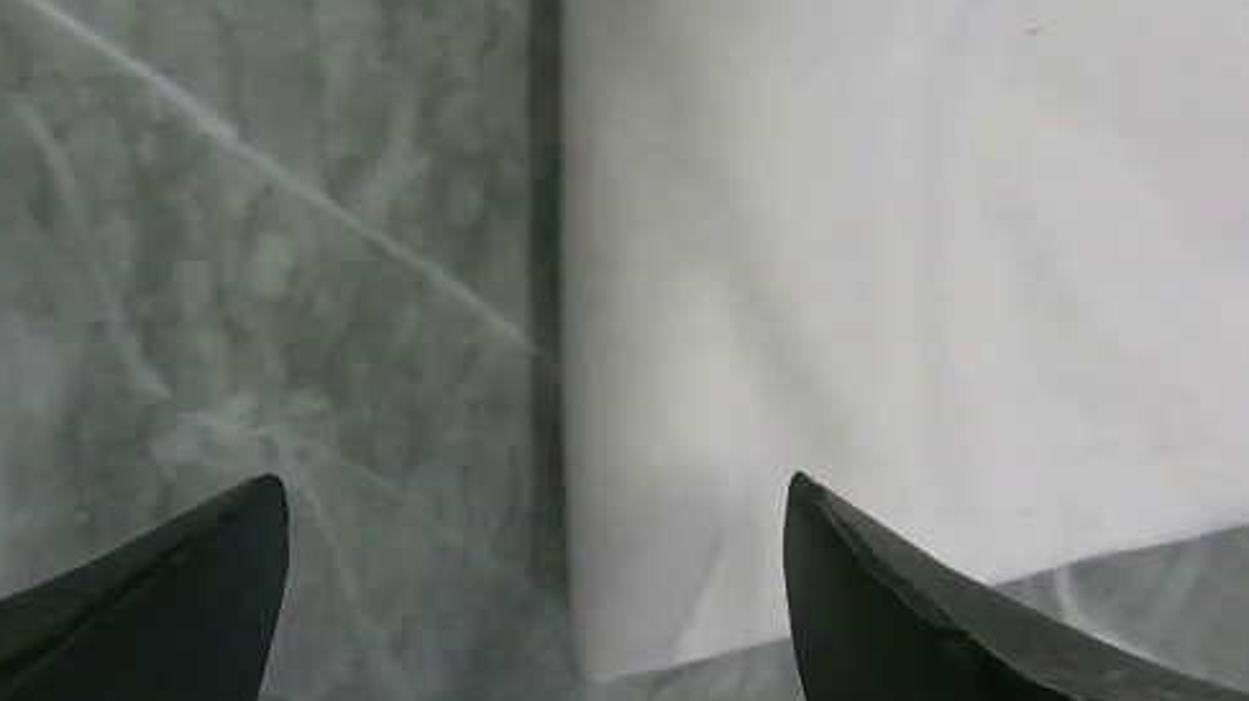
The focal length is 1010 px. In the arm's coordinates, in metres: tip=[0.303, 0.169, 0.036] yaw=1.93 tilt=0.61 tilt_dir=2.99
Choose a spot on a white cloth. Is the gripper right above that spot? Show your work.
White cloth: pixel (968, 65)
Going straight down, the gripper lands at: (486, 438)
Error right in the picture: about 0.085 m
Error up in the picture: about 0.060 m
Picture right, in the arm's axes = (cos(yaw), sin(yaw)) = (cos(1.93), sin(1.93)) = (-0.352, 0.936)
Picture up, in the arm's axes = (-sin(yaw), cos(yaw)) = (-0.936, -0.352)
Move = error right * picture right + error up * picture up = 0.085 * (-0.352, 0.936) + 0.060 * (-0.936, -0.352) = (-0.086, 0.058) m
Target = tip + move = (0.303, 0.169) + (-0.086, 0.058) = (0.217, 0.227) m
Distance to move = sqrt((-0.086)^2 + 0.058^2) = 0.104 m
Lined up (within 0.02 m)? 0.104 >= 0.02, so no
